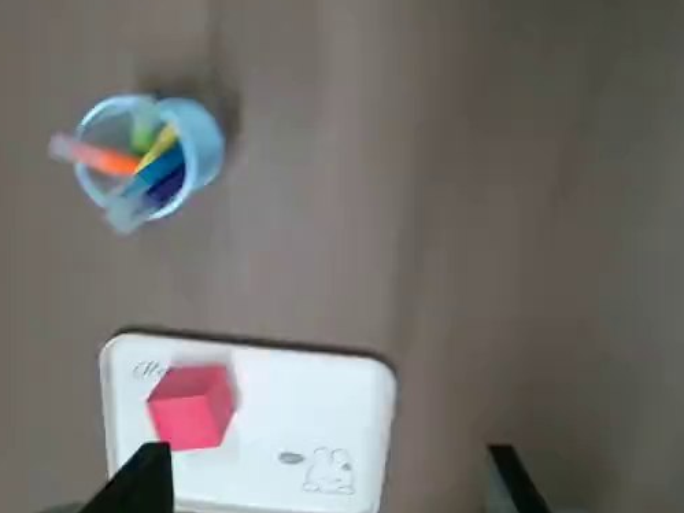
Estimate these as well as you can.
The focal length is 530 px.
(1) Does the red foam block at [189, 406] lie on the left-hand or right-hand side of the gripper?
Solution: left
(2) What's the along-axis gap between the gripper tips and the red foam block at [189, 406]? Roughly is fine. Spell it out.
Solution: three hundred thirty-four millimetres
